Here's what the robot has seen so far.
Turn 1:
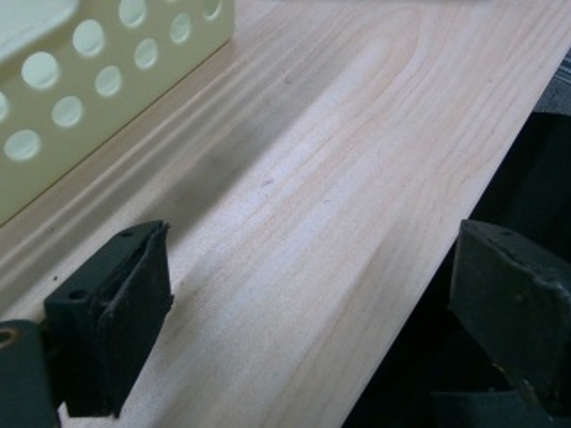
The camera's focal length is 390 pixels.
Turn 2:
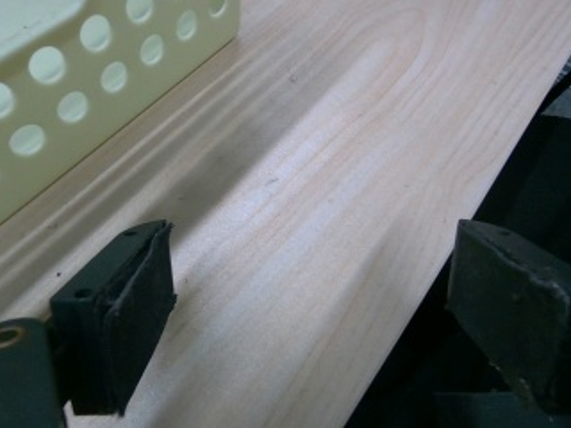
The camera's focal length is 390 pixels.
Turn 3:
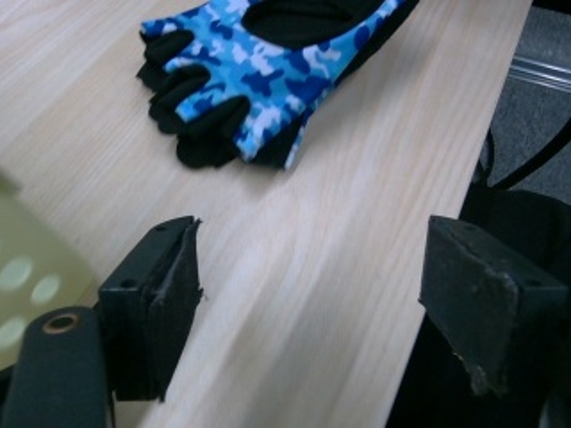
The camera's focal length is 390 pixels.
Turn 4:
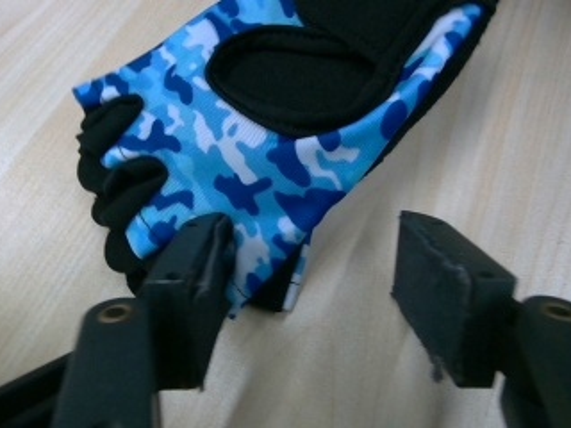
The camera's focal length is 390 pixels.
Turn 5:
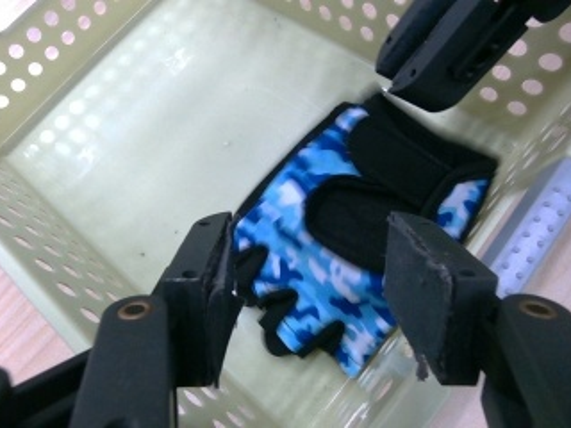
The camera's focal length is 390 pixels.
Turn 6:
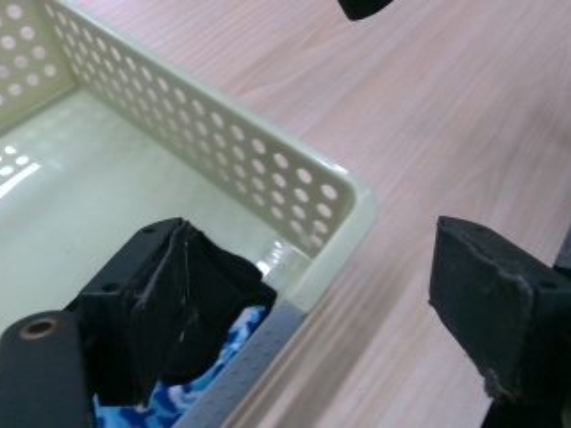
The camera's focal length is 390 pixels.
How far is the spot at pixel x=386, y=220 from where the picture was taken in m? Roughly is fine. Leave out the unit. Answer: 0.26
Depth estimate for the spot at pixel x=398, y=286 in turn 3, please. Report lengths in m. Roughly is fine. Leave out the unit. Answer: 0.14
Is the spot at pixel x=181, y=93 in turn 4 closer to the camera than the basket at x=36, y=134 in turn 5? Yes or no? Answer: Yes.
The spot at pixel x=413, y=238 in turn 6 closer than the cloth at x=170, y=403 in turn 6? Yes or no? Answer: No.
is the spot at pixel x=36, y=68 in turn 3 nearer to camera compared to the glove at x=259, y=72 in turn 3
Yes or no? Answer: No.
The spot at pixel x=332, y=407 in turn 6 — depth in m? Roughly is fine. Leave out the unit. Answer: 0.20
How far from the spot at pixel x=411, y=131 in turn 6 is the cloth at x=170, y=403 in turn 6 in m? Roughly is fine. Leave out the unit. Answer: 0.25
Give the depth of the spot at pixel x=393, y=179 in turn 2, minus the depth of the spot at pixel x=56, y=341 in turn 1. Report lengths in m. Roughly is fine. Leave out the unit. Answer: 0.07
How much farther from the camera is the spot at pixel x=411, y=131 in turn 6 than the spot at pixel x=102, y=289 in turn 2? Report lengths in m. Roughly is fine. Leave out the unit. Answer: 0.24
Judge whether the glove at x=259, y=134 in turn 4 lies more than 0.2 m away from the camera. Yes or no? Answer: No.
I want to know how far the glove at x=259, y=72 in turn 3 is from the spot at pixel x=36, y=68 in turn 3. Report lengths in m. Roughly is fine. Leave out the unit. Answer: 0.13
